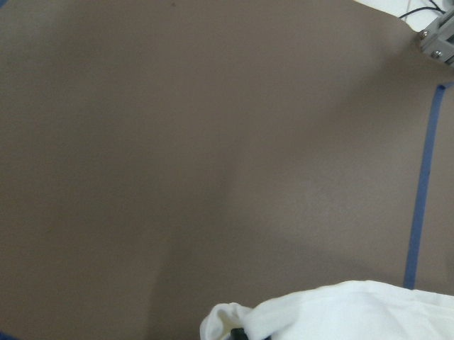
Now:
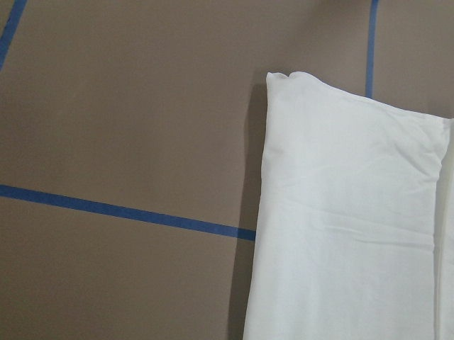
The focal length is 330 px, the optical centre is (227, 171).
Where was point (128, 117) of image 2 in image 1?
[63, 193]
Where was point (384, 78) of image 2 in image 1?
[444, 196]
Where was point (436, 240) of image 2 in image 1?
out of view
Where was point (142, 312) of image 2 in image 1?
out of view
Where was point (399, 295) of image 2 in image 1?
out of view
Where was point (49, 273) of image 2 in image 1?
out of view
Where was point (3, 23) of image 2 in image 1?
out of view
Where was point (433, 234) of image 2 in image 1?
out of view
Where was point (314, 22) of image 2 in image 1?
[355, 108]
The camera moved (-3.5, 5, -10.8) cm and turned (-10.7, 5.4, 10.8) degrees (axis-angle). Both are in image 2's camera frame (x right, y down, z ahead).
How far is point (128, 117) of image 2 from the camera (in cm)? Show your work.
Same point in image 1: (63, 193)
Lens distortion: small
Without the rotation = (63, 193) rotated by (10.7, -5.4, -10.8) degrees = (25, 166)
Parallax in x = 25 - 128 = -103 px
Pixels from centre = 25 - 227 = -202 px
Depth = (focal length · move right - pixels from centre · move ahead) / parallax = (330 · (-3.5) - (-202) · (-10.8)) / (-103) = (-1155 - 2181.6) / (-103) = -3336.6 / (-103) = 32.4 cm
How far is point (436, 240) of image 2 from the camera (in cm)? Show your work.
Same point in image 1: out of view, so can't triangulate
Depth by eye ≈ 38.3 cm
